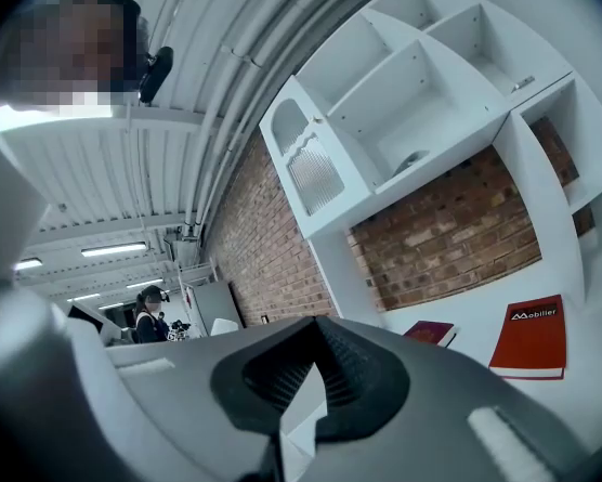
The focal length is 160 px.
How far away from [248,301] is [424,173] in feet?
6.84

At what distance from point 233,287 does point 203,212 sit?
116.6 cm

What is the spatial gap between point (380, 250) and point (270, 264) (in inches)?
38.13

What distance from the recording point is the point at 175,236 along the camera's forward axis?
2.84 metres

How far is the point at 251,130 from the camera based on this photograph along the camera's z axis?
1370 millimetres

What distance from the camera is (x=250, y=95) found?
105.9cm

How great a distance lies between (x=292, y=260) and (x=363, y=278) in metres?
0.59

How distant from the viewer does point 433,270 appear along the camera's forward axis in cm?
53.9

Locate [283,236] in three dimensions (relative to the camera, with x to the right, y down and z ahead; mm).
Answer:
(-134, -32, 1219)

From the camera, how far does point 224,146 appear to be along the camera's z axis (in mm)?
1452

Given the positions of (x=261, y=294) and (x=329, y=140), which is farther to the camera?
(x=261, y=294)

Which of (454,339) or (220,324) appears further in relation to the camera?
(454,339)

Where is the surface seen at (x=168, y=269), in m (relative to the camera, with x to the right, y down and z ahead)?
(-3.737, 0.811, 3.966)

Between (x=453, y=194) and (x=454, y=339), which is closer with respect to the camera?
(x=454, y=339)

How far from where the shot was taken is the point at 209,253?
3046 mm

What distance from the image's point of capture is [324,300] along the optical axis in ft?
3.32

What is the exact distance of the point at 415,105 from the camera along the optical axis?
415 millimetres

